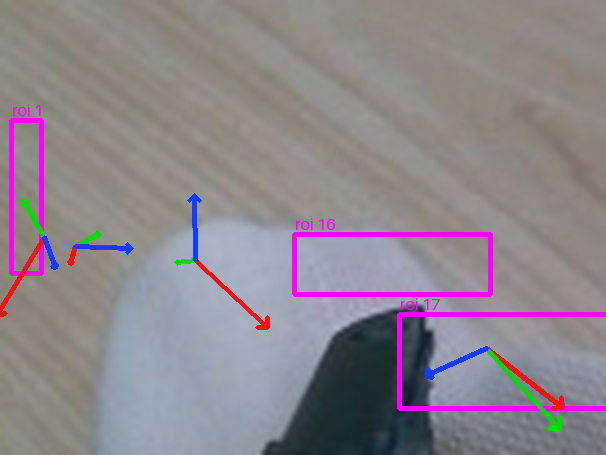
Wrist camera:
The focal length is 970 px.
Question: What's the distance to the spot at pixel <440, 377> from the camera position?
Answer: 98 mm

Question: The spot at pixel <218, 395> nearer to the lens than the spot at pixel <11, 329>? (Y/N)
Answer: Y

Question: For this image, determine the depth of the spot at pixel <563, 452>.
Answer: 88 mm

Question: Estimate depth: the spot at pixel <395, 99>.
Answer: 159 mm

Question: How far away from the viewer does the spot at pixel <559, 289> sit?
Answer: 129 mm

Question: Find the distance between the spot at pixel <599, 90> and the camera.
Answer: 149 mm

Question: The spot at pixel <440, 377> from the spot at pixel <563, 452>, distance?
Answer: 16 mm

